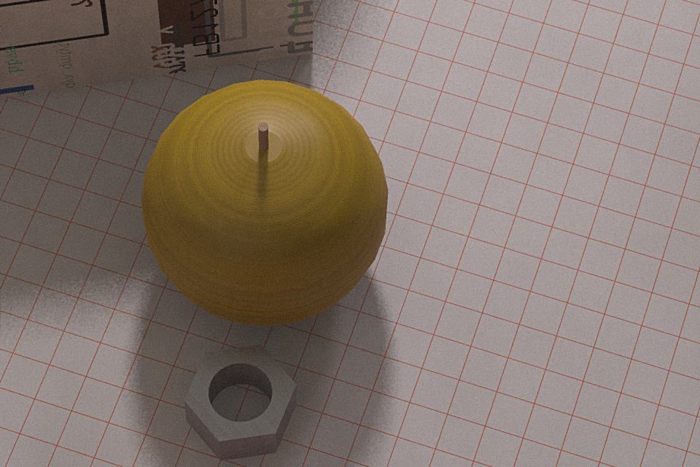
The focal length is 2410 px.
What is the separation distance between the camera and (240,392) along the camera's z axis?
0.65 metres

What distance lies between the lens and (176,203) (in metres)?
0.61

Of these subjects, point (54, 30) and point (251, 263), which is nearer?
point (251, 263)

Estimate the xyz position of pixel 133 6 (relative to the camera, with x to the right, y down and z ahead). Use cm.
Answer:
(-5.9, -6.2, 65.6)

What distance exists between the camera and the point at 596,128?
68.5 cm

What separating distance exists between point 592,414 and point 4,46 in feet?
0.62

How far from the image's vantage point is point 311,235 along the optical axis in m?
0.61

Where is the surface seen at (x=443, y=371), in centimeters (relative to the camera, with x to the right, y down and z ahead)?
(2.5, 3.7, 64.9)

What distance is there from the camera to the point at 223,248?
609mm

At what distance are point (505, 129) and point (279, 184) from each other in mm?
100

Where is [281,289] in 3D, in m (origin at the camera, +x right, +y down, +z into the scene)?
(-0.018, 0.014, 0.615)

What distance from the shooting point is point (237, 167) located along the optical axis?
1.998ft

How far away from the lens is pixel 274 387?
631mm

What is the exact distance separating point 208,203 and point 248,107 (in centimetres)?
2.8

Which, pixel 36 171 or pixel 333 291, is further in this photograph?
pixel 36 171

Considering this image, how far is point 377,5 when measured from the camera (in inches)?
27.65

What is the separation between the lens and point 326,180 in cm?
61.1

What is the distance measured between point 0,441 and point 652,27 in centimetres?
22.3

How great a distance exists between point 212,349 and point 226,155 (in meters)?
0.07

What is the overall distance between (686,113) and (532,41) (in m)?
0.05

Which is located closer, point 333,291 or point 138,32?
point 333,291
